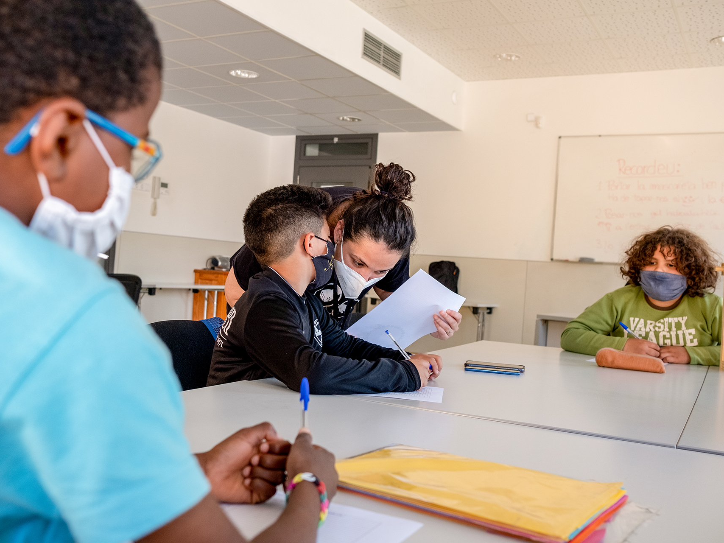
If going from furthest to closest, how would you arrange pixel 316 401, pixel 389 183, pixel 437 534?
1. pixel 389 183
2. pixel 316 401
3. pixel 437 534

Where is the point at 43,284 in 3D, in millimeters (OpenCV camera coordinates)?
(-205, 8, 405)

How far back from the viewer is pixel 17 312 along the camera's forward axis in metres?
0.40

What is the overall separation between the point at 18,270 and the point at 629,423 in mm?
1256

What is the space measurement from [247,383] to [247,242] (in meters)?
0.45

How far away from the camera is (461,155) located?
5.80m

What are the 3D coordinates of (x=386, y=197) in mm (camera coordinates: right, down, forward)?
(77, -234, 1976)

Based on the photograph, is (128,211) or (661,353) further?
(661,353)

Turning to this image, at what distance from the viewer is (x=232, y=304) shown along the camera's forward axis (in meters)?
2.24

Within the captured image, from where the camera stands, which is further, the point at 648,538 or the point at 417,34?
the point at 417,34

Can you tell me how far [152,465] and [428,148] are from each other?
5.75 m

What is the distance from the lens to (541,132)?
214 inches

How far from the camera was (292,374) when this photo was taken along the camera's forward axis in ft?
4.65

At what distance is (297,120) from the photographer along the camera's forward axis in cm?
597

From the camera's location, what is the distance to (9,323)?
40cm

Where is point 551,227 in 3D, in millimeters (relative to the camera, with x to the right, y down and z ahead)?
(1619, -379, 5395)

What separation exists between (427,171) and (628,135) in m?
1.76

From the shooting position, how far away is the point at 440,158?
5891 millimetres

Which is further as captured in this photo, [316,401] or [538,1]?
[538,1]

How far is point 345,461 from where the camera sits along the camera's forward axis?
2.86ft

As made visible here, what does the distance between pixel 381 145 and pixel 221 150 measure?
1.58m

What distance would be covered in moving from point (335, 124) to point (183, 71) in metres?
1.71

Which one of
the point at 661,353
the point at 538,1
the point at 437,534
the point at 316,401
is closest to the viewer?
the point at 437,534
